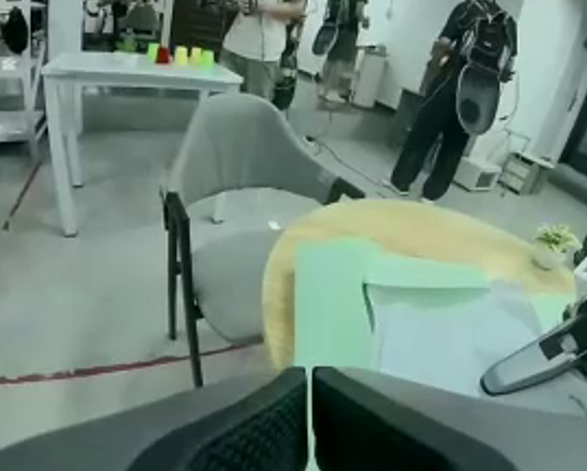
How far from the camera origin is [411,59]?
354.5 cm

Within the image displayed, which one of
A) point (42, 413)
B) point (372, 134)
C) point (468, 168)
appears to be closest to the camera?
point (42, 413)

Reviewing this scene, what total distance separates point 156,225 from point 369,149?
2.500 meters

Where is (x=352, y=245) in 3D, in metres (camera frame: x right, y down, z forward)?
(0.069, 0.012, 0.382)

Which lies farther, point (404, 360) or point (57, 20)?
point (57, 20)

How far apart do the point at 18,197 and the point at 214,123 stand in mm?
1460

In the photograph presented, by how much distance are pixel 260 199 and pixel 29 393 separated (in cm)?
151.7

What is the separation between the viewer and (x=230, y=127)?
2.839ft

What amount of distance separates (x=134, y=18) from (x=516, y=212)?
14.331ft

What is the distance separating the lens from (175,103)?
107.03 inches

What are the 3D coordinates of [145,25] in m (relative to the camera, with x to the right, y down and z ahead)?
(-1.621, -2.264, 2.993)

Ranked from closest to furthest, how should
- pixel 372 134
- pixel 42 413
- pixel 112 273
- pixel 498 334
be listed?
1. pixel 498 334
2. pixel 42 413
3. pixel 112 273
4. pixel 372 134

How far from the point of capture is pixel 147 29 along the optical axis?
10.009 feet

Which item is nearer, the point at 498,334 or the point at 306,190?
the point at 498,334

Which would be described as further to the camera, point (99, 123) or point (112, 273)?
point (99, 123)

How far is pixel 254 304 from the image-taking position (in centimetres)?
71.5

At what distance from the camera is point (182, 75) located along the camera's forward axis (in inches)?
46.79

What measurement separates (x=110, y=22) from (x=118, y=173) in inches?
114.38

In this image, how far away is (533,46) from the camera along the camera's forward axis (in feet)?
8.701

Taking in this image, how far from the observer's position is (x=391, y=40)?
146.62 inches

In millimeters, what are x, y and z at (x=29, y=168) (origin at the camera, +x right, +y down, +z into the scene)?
(-1674, -398, 1737)

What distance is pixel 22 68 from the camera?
151.4 cm

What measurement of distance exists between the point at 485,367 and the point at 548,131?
4.889 meters
